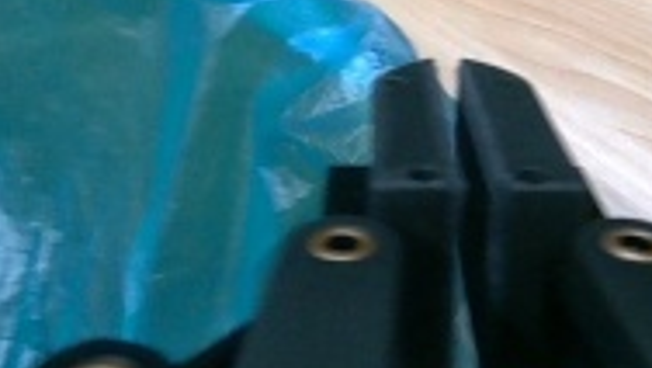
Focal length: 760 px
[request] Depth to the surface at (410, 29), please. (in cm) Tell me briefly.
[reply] Its depth is about 39.9 cm.
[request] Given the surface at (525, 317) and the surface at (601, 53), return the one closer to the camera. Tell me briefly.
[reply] The surface at (525, 317) is nearer.
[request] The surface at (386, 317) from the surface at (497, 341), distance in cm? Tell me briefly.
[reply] About 2.4 cm apart.
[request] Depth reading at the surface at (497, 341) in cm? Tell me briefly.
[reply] It's about 8.1 cm away.
